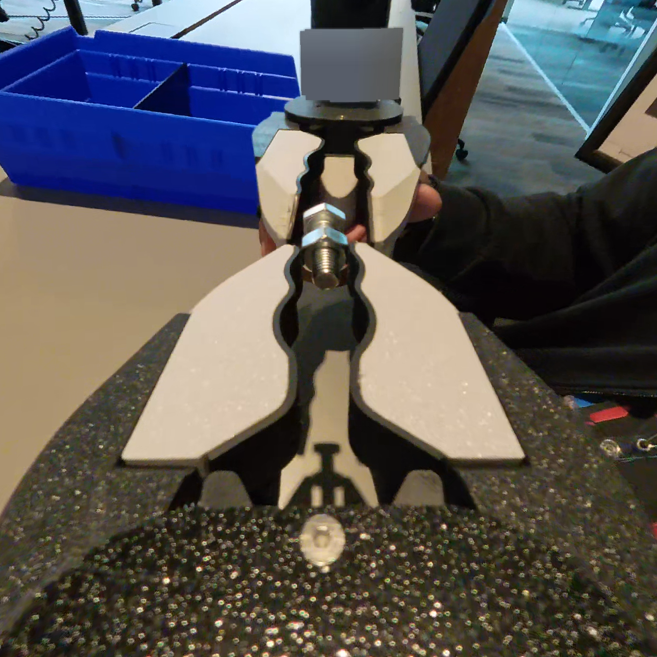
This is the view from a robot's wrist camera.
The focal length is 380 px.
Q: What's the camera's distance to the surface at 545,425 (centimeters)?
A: 7 centimeters
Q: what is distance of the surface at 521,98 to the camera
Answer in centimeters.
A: 290 centimeters
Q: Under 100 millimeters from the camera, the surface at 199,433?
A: yep
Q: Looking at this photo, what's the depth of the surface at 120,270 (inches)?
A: 13 inches
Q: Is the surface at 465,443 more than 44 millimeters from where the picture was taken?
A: yep
